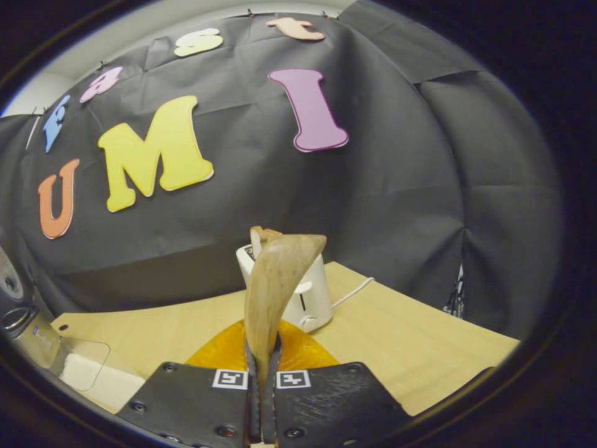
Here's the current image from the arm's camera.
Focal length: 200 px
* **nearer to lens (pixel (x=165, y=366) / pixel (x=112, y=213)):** Pixel (x=165, y=366)
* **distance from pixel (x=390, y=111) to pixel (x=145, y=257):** 89.3 cm
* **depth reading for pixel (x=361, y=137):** 53.0 cm
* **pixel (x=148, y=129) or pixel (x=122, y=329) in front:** Pixel (x=122, y=329)
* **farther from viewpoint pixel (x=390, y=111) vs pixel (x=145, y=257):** Pixel (x=390, y=111)
